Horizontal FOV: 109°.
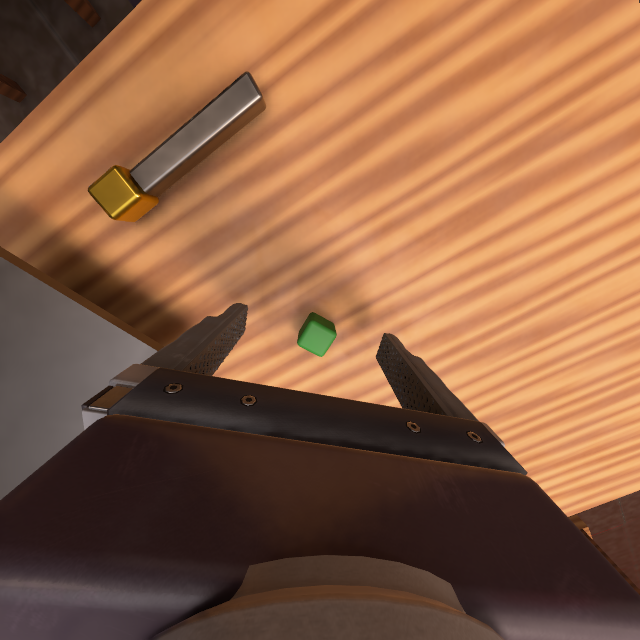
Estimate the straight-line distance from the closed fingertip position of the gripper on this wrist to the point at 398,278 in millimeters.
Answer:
95

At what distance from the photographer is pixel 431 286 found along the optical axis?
0.700ft

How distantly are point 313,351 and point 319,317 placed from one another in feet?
0.105

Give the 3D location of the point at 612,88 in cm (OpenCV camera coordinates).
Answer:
(21.7, -17.2, 16.8)

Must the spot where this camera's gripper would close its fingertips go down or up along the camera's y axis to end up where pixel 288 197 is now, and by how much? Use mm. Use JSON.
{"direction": "up", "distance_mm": 111}

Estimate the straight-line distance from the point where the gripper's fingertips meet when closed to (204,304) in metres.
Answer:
0.112

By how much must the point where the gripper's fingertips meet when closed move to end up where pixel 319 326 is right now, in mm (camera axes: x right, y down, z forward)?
(4, -5, 7)

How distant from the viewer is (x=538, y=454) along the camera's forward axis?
0.943 ft

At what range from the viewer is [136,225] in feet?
0.625

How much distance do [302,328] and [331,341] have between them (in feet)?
0.100

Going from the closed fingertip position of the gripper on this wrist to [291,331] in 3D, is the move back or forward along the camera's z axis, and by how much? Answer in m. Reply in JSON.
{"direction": "forward", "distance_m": 0.039}

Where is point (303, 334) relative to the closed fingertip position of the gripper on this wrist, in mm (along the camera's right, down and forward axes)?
(-10, 2, 10)

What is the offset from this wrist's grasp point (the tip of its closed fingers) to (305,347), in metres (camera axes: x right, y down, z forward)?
(-0.009, 0.014, 0.013)

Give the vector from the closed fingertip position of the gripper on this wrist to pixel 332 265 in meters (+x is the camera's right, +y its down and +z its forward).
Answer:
(0.015, -0.060, 0.020)

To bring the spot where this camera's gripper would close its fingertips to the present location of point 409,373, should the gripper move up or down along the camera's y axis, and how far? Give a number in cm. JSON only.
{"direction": "down", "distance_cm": 2.1}

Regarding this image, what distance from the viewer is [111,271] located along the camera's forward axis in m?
0.202

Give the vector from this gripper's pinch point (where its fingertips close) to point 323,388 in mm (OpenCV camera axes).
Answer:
(8, 65, 62)

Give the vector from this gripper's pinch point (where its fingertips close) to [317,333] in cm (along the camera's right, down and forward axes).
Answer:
(0.2, 0.1, 0.8)

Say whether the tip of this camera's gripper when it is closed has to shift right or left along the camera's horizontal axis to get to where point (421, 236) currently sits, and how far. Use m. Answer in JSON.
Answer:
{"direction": "right", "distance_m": 0.093}

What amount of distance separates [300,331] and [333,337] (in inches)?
1.31
